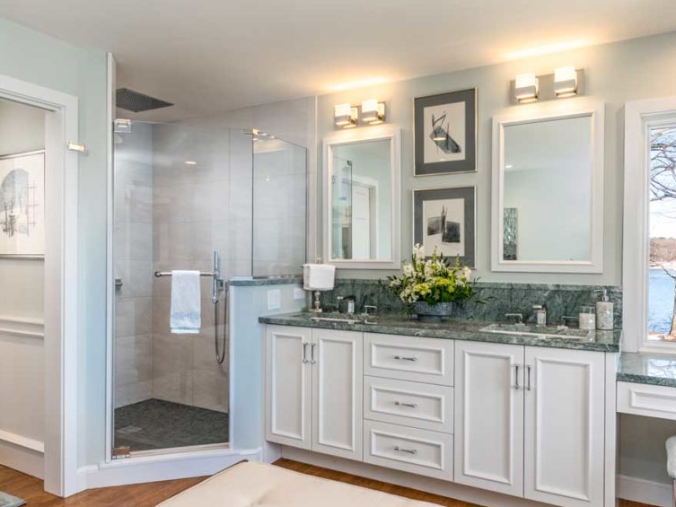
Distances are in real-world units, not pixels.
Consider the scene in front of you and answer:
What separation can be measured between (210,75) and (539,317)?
2.65m

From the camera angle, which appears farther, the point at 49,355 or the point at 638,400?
the point at 49,355

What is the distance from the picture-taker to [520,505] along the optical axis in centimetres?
254

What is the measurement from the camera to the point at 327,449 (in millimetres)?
3006

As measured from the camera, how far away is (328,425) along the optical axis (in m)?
3.01

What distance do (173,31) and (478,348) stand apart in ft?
7.73

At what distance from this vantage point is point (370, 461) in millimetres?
2855

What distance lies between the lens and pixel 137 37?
286 cm

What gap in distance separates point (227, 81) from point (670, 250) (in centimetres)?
300

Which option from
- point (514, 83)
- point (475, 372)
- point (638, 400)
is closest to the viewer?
point (638, 400)

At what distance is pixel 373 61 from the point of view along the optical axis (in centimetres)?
314

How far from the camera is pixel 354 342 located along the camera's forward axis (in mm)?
2917

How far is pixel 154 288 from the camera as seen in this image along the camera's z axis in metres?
3.08

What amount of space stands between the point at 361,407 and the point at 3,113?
2.98m

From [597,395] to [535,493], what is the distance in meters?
0.59

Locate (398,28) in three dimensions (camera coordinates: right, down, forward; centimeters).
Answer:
(33, -120, 268)

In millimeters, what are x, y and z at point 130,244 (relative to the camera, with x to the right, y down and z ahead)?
(-1245, -50, 3064)

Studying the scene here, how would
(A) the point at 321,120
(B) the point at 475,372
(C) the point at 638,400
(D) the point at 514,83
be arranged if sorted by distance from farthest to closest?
1. (A) the point at 321,120
2. (D) the point at 514,83
3. (B) the point at 475,372
4. (C) the point at 638,400

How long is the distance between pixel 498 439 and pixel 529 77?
2055mm

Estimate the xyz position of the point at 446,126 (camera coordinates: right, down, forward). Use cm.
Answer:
(71, -82, 324)

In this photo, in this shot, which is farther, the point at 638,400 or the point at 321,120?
the point at 321,120

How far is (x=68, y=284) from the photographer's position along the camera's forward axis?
113 inches

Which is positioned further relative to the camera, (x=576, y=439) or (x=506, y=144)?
(x=506, y=144)
